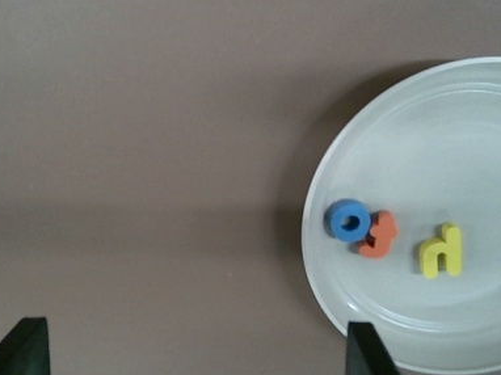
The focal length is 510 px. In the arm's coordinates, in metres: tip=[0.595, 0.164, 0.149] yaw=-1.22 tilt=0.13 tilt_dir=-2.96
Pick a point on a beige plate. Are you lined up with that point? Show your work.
Beige plate: at (495, 211)
Going straight down, the gripper lands at: (220, 184)
Offset right in the picture ≈ 0.168 m
Offset up in the picture ≈ -0.018 m
Picture right, in the arm's axes = (cos(yaw), sin(yaw)) = (cos(-1.22), sin(-1.22)) = (0.344, -0.939)
Picture up, in the arm's axes = (-sin(yaw), cos(yaw)) = (0.939, 0.344)
Move = offset right × picture right + offset up × picture up = 0.168 × (0.344, -0.939) + (-0.018) × (0.939, 0.344) = (0.041, -0.164) m
Target = tip + move = (0.595, 0.164) + (0.041, -0.164) = (0.636, 0.000) m
Distance to move = √(0.041² + (-0.164)²) = 0.169 m
Lined up (within 0.02 m)? 0.169 ≥ 0.02, so no
